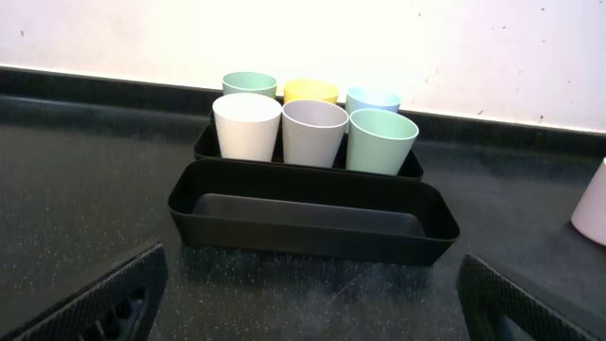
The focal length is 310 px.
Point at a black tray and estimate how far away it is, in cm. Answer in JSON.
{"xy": [418, 217], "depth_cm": 33.2}
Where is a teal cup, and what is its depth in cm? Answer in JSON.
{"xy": [380, 152], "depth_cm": 32.4}
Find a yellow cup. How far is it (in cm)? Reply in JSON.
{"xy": [301, 89], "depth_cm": 42.0}
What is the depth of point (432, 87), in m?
0.468
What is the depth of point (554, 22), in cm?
41.7
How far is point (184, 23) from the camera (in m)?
0.434
